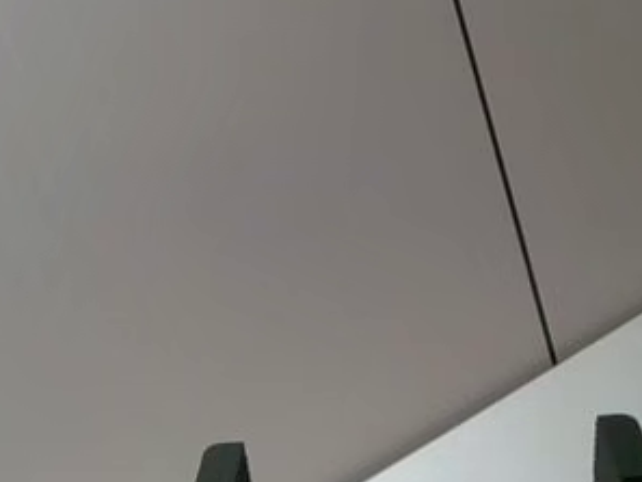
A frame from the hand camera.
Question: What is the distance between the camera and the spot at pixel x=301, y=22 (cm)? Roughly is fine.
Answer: 48 centimetres

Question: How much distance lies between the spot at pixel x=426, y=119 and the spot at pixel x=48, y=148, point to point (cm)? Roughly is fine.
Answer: 22 centimetres

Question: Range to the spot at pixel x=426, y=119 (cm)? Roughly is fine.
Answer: 53 centimetres

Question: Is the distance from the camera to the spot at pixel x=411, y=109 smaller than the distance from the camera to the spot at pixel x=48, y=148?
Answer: No

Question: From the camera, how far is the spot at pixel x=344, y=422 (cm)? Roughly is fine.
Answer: 55 centimetres

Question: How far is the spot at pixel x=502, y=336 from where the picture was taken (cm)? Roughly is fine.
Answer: 59 centimetres

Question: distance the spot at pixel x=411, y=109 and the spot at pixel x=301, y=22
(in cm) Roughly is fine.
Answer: 9 centimetres

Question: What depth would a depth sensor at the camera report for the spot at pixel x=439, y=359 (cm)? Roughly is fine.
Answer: 57 centimetres

